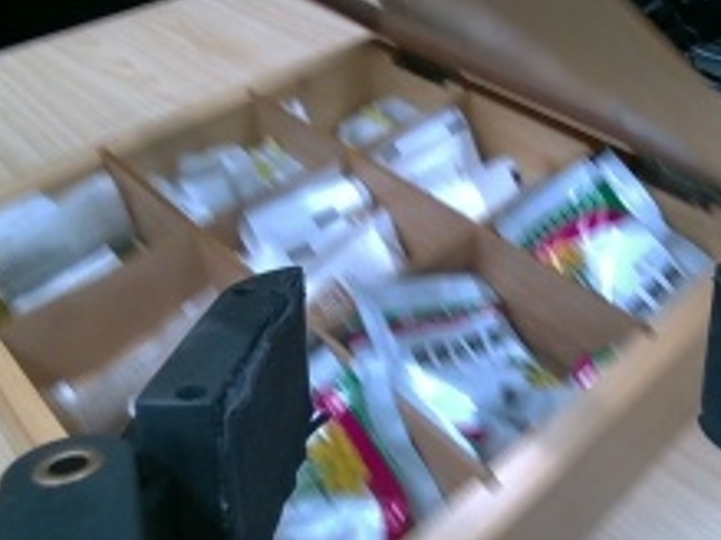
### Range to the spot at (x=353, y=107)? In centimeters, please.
Around 37 cm.

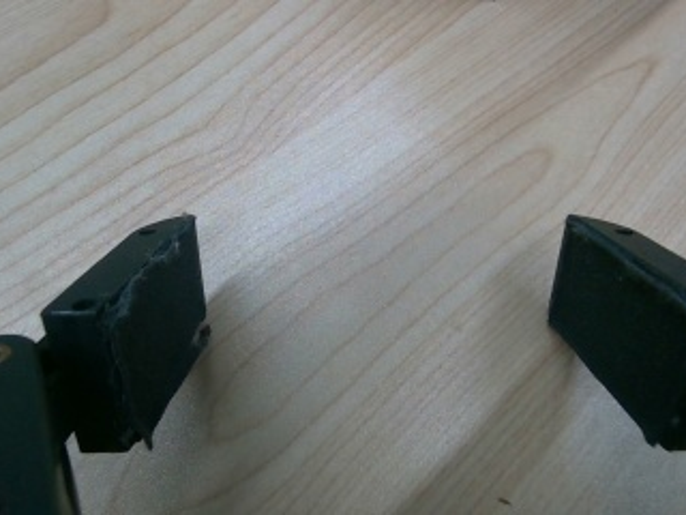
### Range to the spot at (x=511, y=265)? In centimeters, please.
Around 11 cm.

